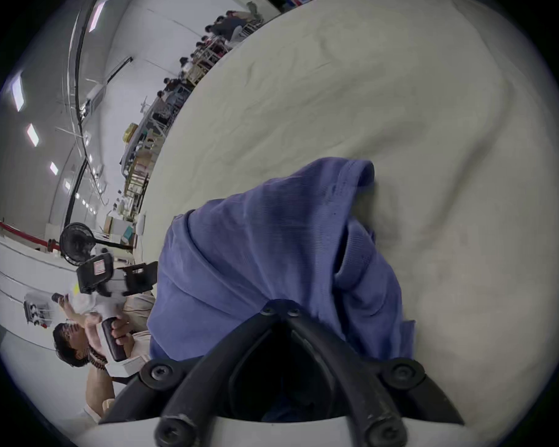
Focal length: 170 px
<question>Depth to the spot at (273, 115), please.</question>
<answer>approx. 20.9 centimetres</answer>
<question>Depth to the spot at (307, 148), please.</question>
<answer>approx. 15.8 centimetres</answer>
<question>Depth to the spot at (396, 150), please.</question>
<answer>approx. 10.4 centimetres</answer>
<question>Depth to the spot at (242, 161), please.</question>
<answer>approx. 22.4 centimetres</answer>
<question>Depth to the spot at (279, 164), please.</question>
<answer>approx. 17.7 centimetres</answer>
